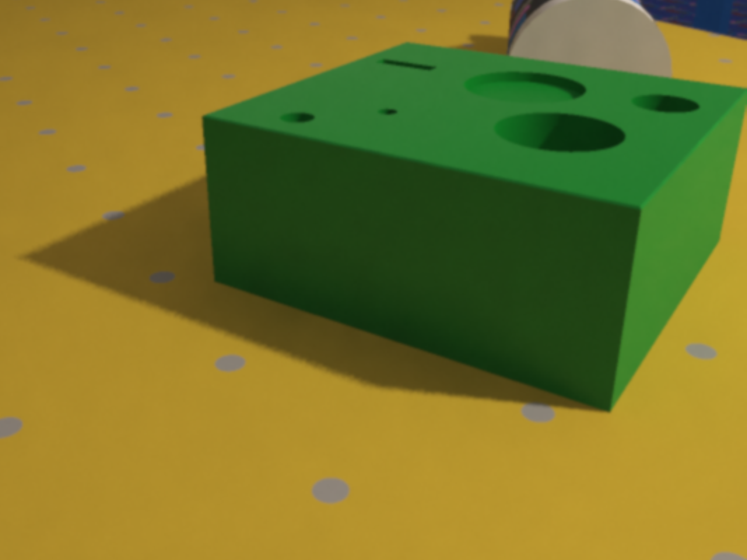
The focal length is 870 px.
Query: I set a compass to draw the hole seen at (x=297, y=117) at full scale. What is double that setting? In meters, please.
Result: 0.01
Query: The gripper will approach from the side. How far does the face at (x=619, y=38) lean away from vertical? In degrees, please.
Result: 0
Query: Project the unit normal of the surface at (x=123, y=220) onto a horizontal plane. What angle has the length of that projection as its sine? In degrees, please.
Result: 0
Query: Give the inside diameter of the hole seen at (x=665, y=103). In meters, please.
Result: 0.02
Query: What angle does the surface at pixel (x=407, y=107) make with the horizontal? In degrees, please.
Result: 0
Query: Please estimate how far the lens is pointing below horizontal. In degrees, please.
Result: 27
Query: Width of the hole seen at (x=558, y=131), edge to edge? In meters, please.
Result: 0.03
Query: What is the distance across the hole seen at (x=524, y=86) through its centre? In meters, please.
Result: 0.04
